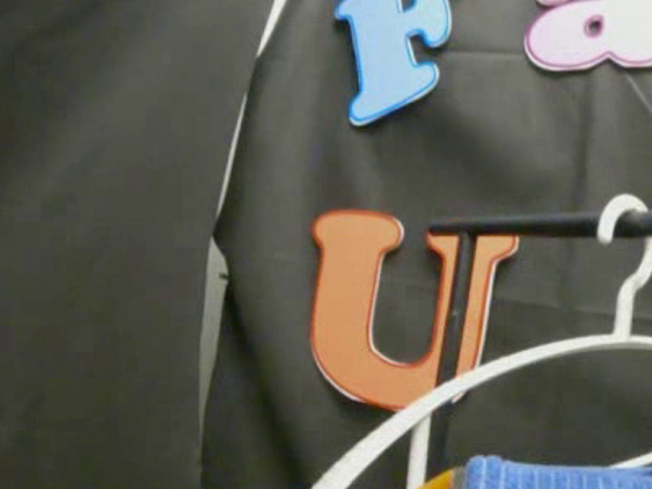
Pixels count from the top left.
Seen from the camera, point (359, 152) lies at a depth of 75.0 centimeters.
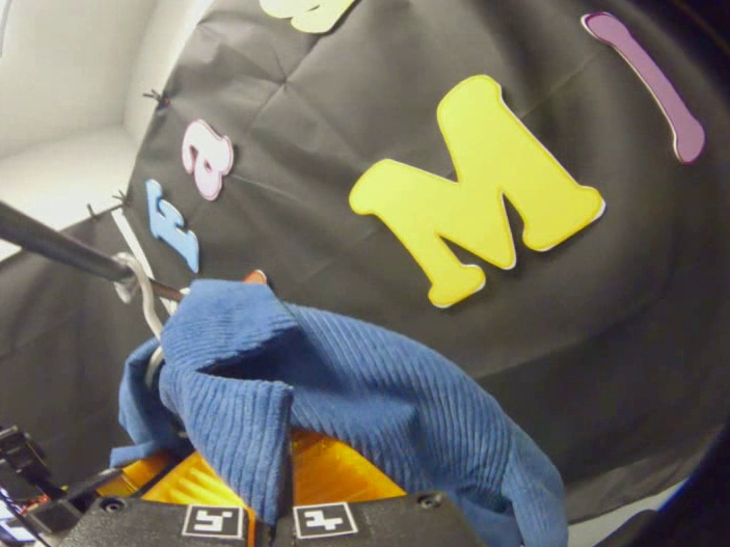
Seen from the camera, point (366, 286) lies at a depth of 66.6 centimeters.
